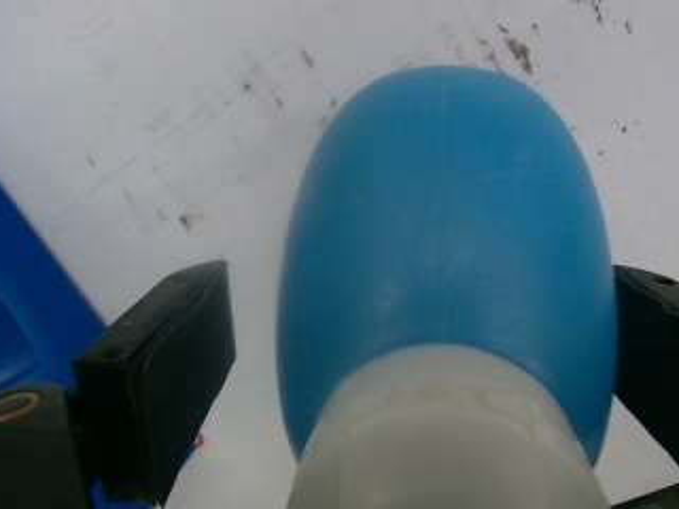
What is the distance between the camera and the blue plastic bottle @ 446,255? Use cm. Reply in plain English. In this image, the depth of the blue plastic bottle @ 446,255 is roughly 7.1 cm.
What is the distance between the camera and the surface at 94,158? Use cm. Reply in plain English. In this image, the depth of the surface at 94,158 is roughly 24.5 cm.
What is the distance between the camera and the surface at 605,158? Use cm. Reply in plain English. In this image, the depth of the surface at 605,158 is roughly 20.1 cm.
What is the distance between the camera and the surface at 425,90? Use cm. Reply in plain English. In this image, the depth of the surface at 425,90 is roughly 8.5 cm.
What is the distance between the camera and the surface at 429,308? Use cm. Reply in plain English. In this image, the depth of the surface at 429,308 is roughly 6.9 cm.
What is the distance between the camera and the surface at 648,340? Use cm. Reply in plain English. In this image, the depth of the surface at 648,340 is roughly 7.9 cm.
